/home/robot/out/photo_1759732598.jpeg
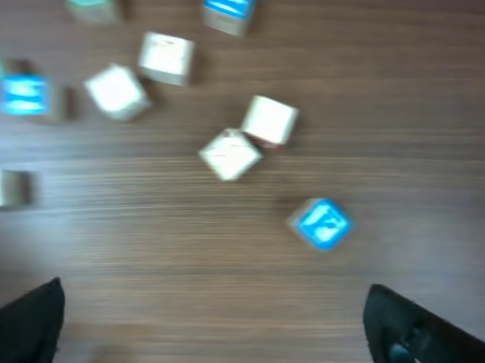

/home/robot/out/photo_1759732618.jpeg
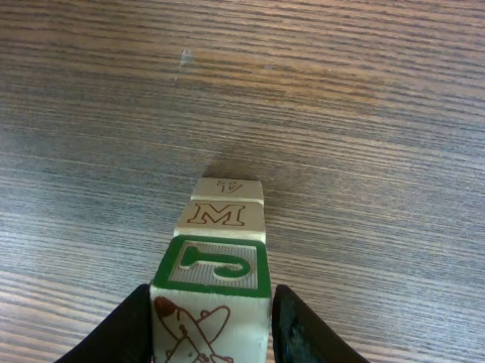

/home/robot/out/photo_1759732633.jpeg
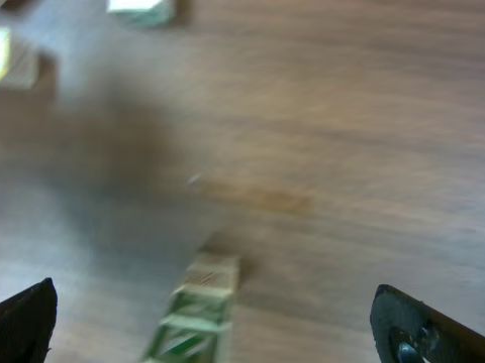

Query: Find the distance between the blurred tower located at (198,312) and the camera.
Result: 16.1 cm from the camera.
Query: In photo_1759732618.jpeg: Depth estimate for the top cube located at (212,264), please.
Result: That's 8.7 cm.
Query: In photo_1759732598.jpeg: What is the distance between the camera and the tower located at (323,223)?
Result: Approximately 25.3 cm.
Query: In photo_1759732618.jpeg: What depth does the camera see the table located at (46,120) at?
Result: Around 15.6 cm.
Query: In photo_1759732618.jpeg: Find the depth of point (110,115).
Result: Approximately 15.5 cm.
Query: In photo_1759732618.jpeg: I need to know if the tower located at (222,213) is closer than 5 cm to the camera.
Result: no
